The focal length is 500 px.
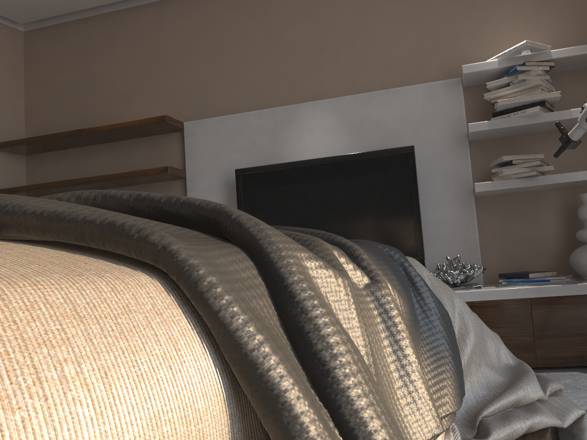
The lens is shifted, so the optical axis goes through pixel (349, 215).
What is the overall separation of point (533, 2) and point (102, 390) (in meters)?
3.19

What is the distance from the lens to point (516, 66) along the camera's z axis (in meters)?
2.70

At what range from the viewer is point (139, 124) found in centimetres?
321

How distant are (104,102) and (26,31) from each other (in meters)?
0.92

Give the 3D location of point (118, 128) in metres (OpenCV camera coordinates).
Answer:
(-1.49, -0.56, 3.25)

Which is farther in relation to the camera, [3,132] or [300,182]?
[3,132]

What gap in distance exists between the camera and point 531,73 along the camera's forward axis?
2.58m

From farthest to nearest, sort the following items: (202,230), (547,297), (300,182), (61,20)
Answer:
1. (61,20)
2. (300,182)
3. (547,297)
4. (202,230)

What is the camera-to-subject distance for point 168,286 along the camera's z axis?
1.20ft

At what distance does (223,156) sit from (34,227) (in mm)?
2936

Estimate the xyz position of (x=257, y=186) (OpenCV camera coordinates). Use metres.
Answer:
(-0.55, -0.17, 3.04)

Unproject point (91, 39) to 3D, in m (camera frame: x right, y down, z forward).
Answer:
(-1.86, -1.27, 3.64)

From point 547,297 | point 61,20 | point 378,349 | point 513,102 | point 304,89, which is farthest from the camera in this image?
point 61,20

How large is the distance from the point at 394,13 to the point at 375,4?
0.14m

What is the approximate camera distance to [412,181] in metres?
2.80

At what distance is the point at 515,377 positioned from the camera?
0.93m

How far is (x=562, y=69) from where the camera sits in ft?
9.20

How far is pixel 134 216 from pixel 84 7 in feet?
12.3

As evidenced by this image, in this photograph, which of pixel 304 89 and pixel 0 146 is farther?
pixel 0 146

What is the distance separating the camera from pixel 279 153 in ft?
10.4

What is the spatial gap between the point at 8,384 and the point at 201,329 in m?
0.14

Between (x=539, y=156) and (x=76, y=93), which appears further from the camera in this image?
(x=76, y=93)

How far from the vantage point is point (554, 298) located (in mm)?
2339
